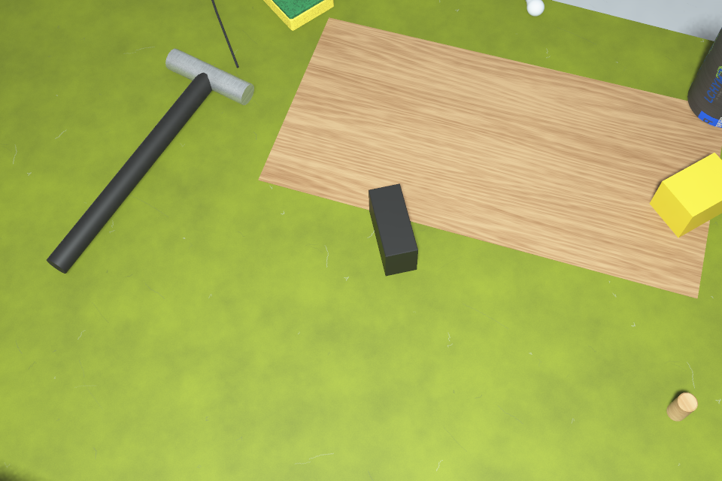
Q1. Give your best guess for how wide the box at (392, 229) is. [centimeters]
A1. 3.7

Q2. Give me a length estimate for the box at (392, 229). [centimeters]
A2. 9.2

Q3. how far away is the block at (690, 195) from the camera in this shot
[centimeters]
A3. 86.9

Q4. What's the camera depth reading for the cylinder? [centimeters]
A4. 78.2

